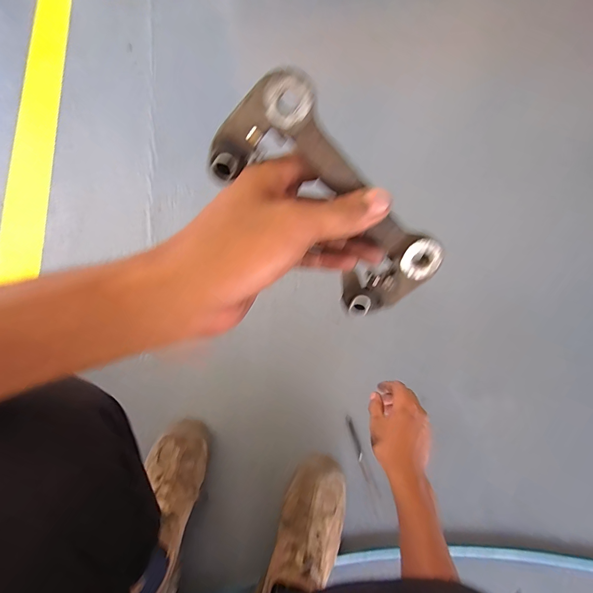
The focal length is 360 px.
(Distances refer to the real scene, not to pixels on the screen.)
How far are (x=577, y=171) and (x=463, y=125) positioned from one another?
0.369 meters

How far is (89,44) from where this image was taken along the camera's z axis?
110.8cm

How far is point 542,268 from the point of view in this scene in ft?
3.426

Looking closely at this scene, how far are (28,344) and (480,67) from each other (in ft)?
4.624

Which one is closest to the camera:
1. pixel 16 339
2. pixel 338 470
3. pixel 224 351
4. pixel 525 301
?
pixel 16 339

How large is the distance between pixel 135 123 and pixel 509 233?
119.2 cm

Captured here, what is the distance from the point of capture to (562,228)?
3.365 feet

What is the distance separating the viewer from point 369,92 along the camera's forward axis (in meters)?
1.242

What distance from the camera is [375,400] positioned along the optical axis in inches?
21.99

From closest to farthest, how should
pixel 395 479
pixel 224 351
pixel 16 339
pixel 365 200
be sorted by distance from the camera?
pixel 16 339
pixel 365 200
pixel 395 479
pixel 224 351

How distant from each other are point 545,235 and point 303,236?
115.4cm

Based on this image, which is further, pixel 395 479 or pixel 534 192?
pixel 534 192

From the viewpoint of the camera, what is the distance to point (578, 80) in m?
1.009

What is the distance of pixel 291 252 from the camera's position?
0.636ft

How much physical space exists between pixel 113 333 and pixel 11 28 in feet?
5.071

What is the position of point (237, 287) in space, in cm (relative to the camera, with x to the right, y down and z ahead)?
(-3.2, -0.5, 18.9)

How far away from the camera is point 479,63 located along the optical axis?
3.699ft

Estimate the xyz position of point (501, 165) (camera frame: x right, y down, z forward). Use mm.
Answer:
(670, -426, 1163)

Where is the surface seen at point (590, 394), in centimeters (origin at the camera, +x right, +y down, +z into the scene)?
(65.5, 21.8, 79.5)

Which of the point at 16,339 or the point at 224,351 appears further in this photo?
the point at 224,351

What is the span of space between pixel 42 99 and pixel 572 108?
151.4 cm

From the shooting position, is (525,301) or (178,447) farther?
(525,301)

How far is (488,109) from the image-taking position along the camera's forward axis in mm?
1158
